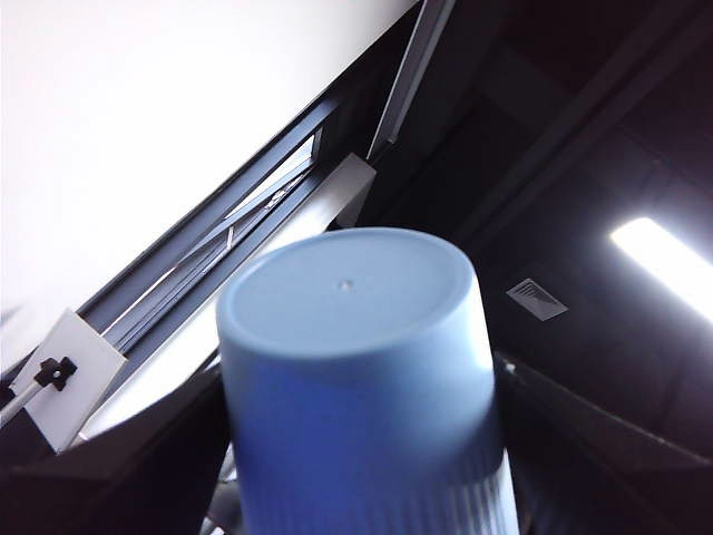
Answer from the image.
Along the camera's viewing axis, the spot at (18, 225) is nine hundred thirty-five millimetres out.
The depth of the spot at (690, 515) is sixty-four millimetres.
Taking depth into account, the spot at (18, 225) and the spot at (485, 333) are one thousand sixty-three millimetres apart.
From the viewpoint of this photo, the spot at (566, 512) is ninety-five millimetres away.
Of the spot at (335, 425) and the spot at (66, 210), the more remote from the camera is the spot at (66, 210).
The spot at (485, 333) appears at a camera distance of one hundred ten millimetres.
From the viewpoint of this photo, the spot at (203, 401) is one hundred seven millimetres away.
